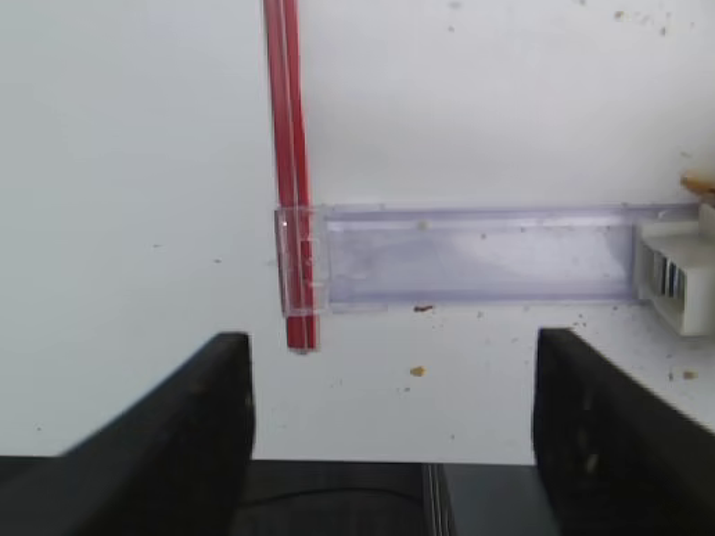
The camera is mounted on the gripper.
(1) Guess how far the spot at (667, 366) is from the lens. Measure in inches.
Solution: 9.6 in
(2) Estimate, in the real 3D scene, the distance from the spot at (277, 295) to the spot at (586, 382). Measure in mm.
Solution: 164 mm
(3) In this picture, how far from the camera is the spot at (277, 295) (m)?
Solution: 0.248 m
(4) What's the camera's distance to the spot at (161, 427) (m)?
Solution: 0.087 m
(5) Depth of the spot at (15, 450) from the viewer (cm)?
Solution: 28.2 cm
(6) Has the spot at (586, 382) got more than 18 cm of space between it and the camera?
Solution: nope
